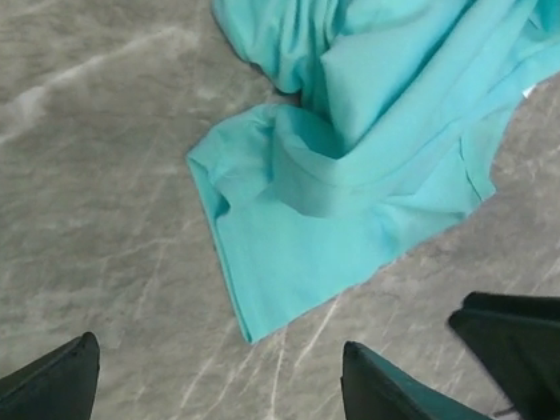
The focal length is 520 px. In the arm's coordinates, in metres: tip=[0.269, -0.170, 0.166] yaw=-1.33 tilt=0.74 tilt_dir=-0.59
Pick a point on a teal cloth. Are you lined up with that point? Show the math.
Teal cloth: at (411, 62)
Going straight down, the gripper lands at: (63, 223)
Offset right in the image ≈ 0.153 m
Offset up in the image ≈ 0.077 m
Image right, in the arm's axes = (cos(yaw), sin(yaw)) = (cos(-1.33), sin(-1.33)) = (0.238, -0.971)
Image up, in the arm's axes = (-sin(yaw), cos(yaw)) = (0.971, 0.238)
Move = offset right * image right + offset up * image up = 0.153 * (0.238, -0.971) + 0.077 * (0.971, 0.238) = (0.111, -0.130) m
New position = tip + move = (0.269, -0.170) + (0.111, -0.130) = (0.380, -0.300) m
Length of the move = sqrt(0.111^2 + (-0.130)^2) = 0.171 m
Lined up (within 0.02 m)? 0.171 >= 0.02, so no
